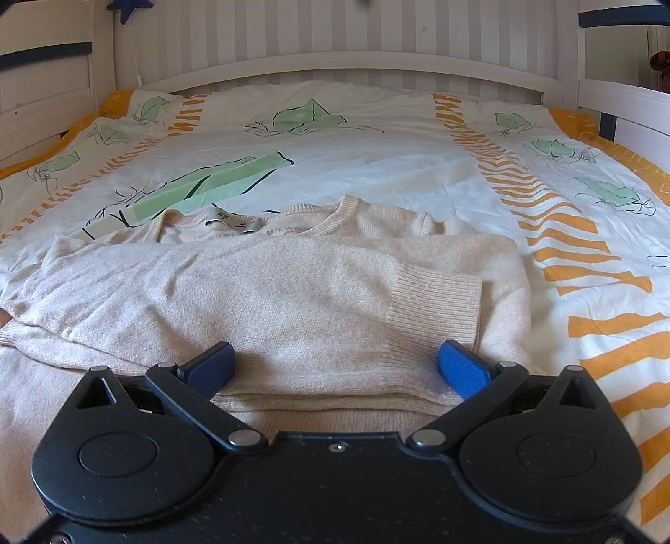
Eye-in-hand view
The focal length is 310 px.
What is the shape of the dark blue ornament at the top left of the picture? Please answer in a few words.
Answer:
A five-pointed star.
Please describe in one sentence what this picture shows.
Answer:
A black gripper with blue fingertips is positioned at a folded beige knitted garment lying on a bed with patterned white, orange and green bedding.
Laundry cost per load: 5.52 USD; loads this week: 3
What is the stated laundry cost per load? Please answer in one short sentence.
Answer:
The stated laundry cost per load is 5.52 USD.
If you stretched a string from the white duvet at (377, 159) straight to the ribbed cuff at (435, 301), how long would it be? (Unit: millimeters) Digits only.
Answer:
325
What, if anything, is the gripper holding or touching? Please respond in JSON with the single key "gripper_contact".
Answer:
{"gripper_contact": "beige knitted garment"}
